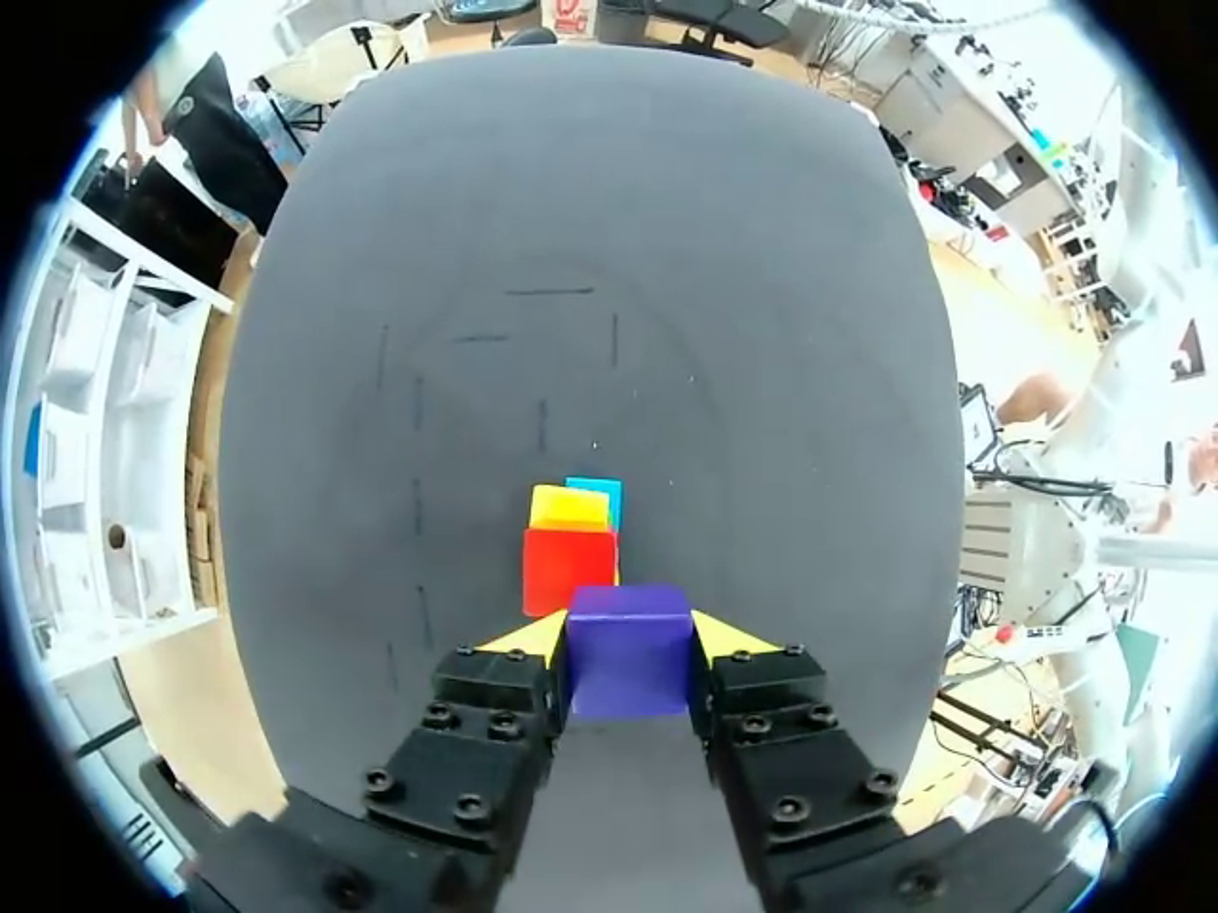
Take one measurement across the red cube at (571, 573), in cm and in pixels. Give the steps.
Actual span ≈ 2.9 cm
Endpoints: (524, 573), (613, 573)
Span in the image = 613 - 524 = 89 px
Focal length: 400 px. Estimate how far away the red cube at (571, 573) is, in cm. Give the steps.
Depth = focal length * actual span / span in the image = 400 * 2.9 / 89 = 13.0 cm
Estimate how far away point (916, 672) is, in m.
0.272
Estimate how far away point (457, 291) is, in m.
0.241
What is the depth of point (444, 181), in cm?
24.2
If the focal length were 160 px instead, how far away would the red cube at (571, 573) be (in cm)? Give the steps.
Depth = focal length * actual span / span in the image = 160 * 2.9 / 89 = 5.2 cm
